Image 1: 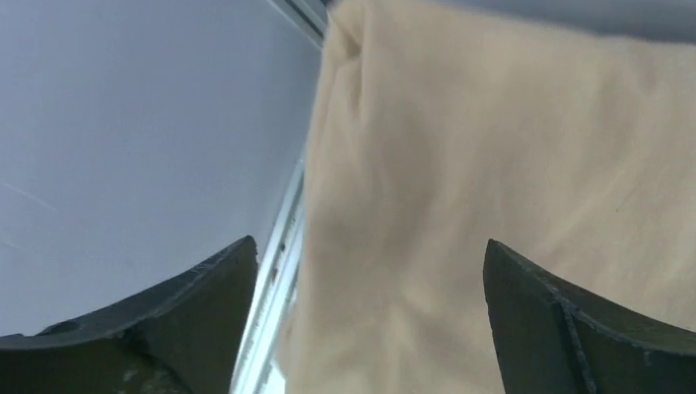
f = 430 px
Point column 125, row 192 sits 24.1 centimeters from the camera.
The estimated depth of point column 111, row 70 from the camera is 21.2 centimeters.
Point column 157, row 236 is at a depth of 26.9 centimeters.
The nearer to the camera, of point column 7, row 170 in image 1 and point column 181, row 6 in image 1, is point column 7, row 170 in image 1.
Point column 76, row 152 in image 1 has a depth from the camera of 21.1 centimeters.
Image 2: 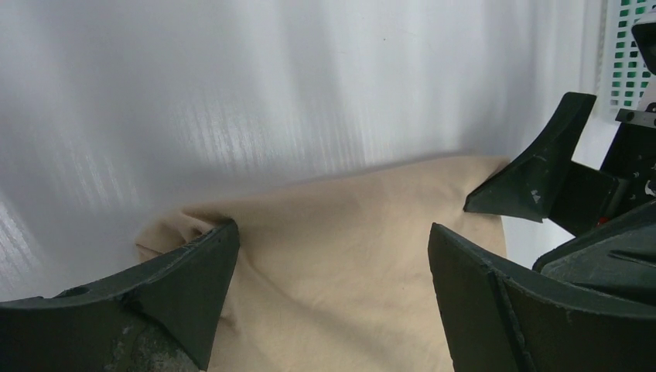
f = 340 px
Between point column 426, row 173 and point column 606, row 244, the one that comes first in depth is point column 606, row 244.
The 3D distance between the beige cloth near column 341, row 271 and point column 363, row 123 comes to 8.4 centimeters.
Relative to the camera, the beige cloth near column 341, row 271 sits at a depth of 18.8 centimeters.
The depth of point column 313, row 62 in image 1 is 34.7 centimeters.
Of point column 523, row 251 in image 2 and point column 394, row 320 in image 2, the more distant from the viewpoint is point column 523, row 251 in image 2.
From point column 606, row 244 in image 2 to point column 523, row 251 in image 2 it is 21.2 centimeters.
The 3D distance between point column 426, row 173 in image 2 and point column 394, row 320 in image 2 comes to 10.1 centimeters.
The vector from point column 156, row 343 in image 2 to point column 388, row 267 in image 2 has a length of 15.2 centimeters.
